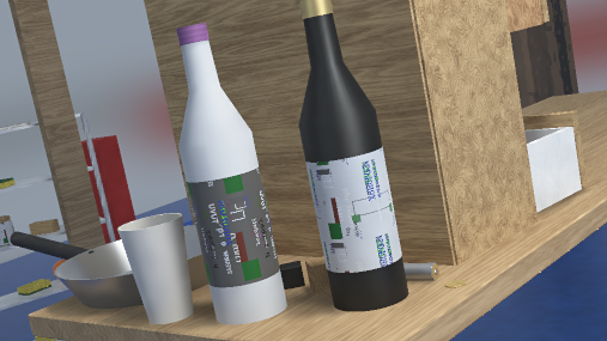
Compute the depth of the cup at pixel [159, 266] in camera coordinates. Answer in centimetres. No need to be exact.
I'd say 88 centimetres.

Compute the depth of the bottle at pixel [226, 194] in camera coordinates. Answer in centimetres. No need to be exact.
I'd say 82 centimetres.

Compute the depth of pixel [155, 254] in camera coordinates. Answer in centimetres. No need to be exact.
I'd say 88 centimetres.

